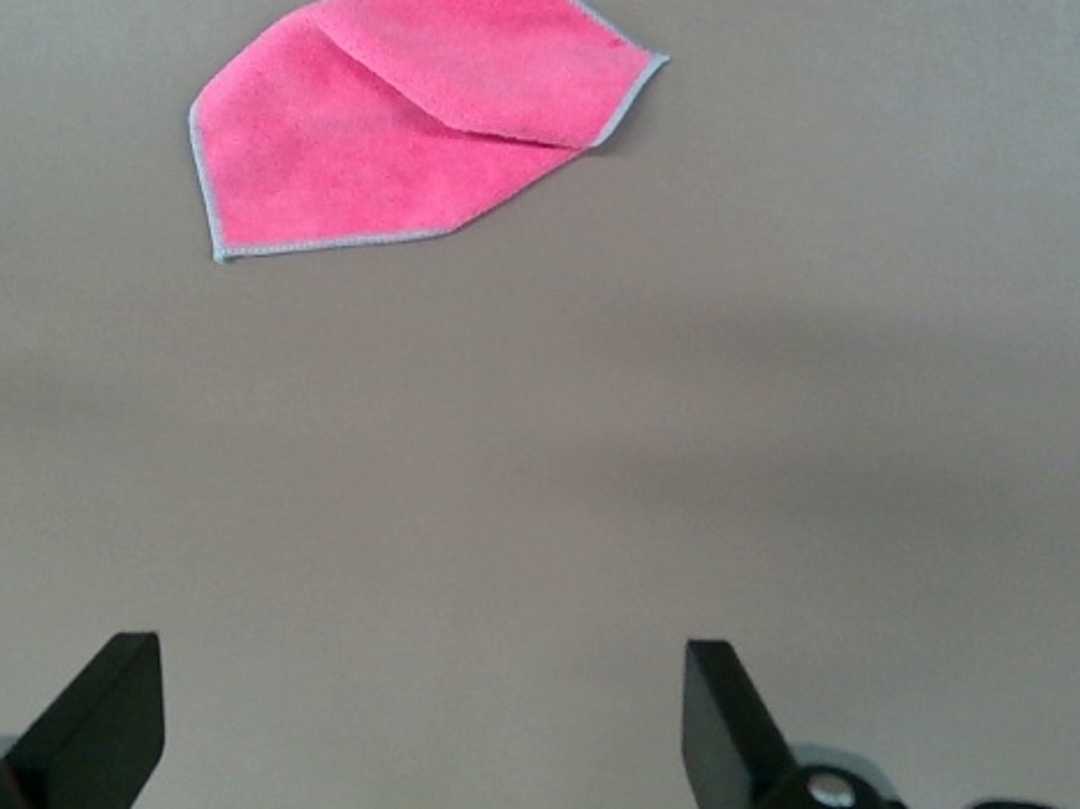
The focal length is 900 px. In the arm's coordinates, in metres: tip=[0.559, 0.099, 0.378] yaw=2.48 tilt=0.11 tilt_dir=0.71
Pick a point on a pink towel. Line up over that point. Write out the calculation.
Pink towel: at (404, 103)
Where the gripper would land: (479, 291)
Gap right in the image ≈ -0.041 m
Gap up in the image ≈ 0.108 m
Image right, in the arm's axes = (cos(yaw), sin(yaw)) = (cos(2.48), sin(2.48)) = (-0.789, 0.614)
Image up, in the arm's axes = (-sin(yaw), cos(yaw)) = (-0.614, -0.789)
Move = gap right × image right + gap up × image up = -0.041 × (-0.789, 0.614) + 0.108 × (-0.614, -0.789) = (-0.034, -0.110) m
New position = tip + move = (0.559, 0.099) + (-0.034, -0.110) = (0.525, -0.011) m
Distance to move = √((-0.034)² + (-0.110)²) = 0.115 m
Lined up before the move (within 0.02 m)? 0.115 ≥ 0.02, so no
